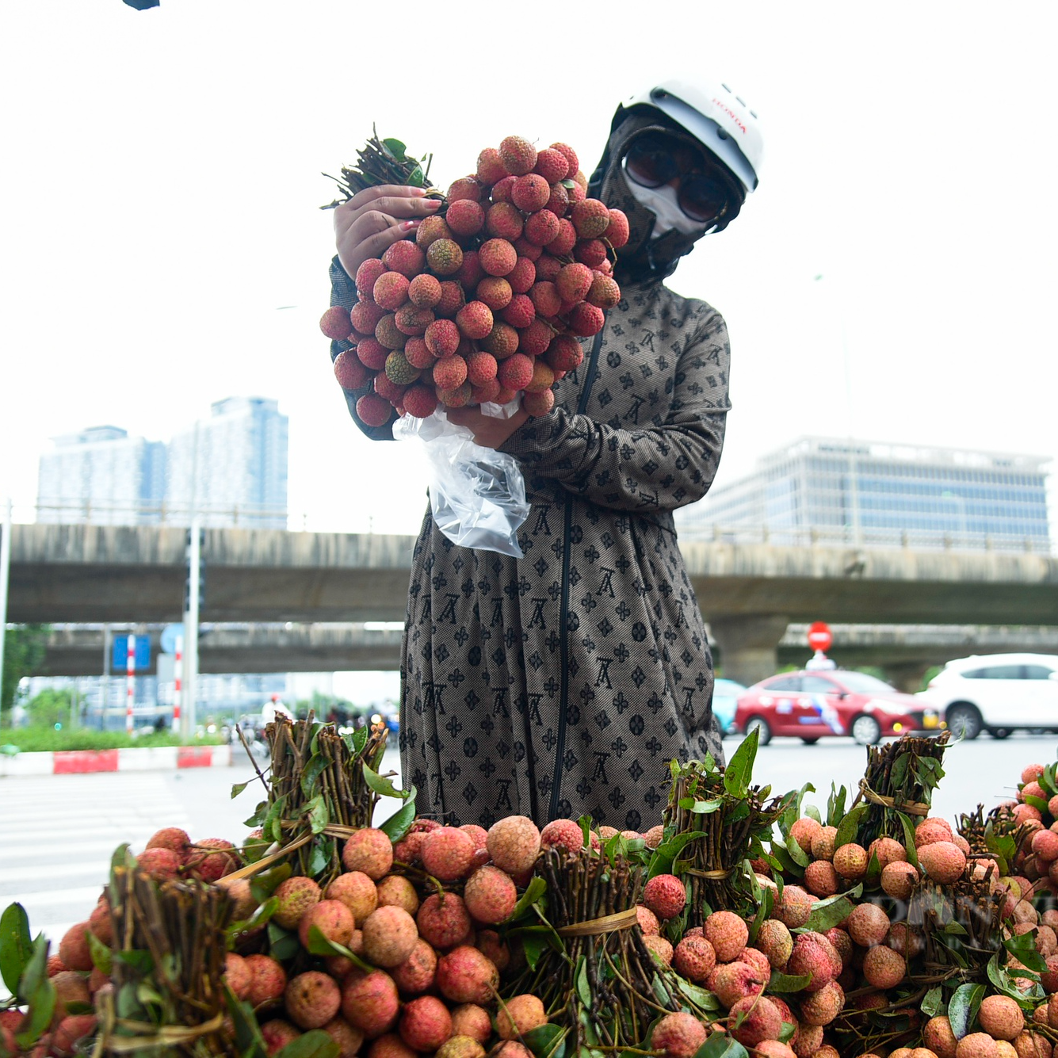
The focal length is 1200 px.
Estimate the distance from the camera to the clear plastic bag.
approximately 1.51 m
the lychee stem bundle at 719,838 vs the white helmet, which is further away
the white helmet
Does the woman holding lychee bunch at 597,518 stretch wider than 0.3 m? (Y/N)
Y
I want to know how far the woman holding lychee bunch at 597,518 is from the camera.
approximately 1.64 m
